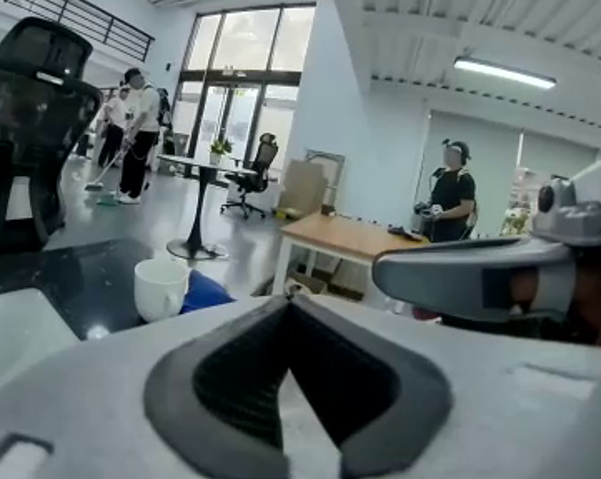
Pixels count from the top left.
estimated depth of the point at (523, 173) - 355.7cm
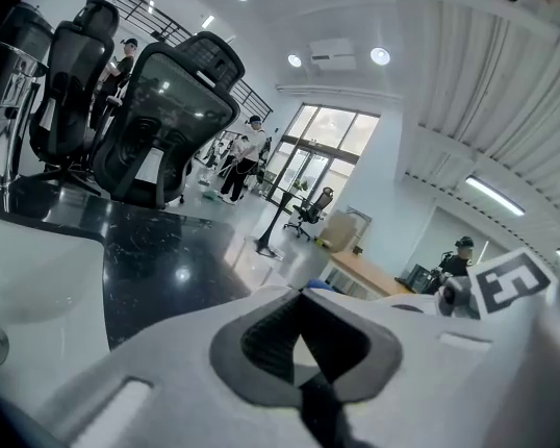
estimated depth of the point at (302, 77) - 442.4cm
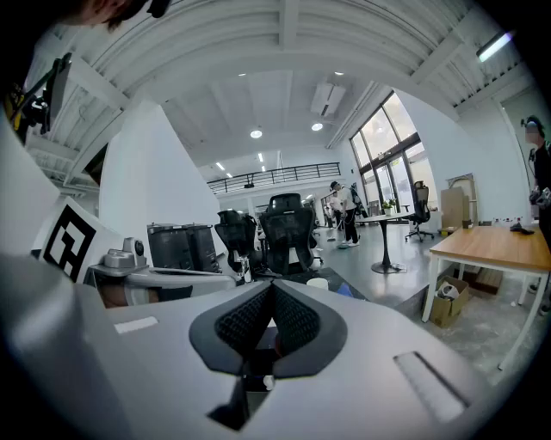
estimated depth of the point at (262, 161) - 592.6cm
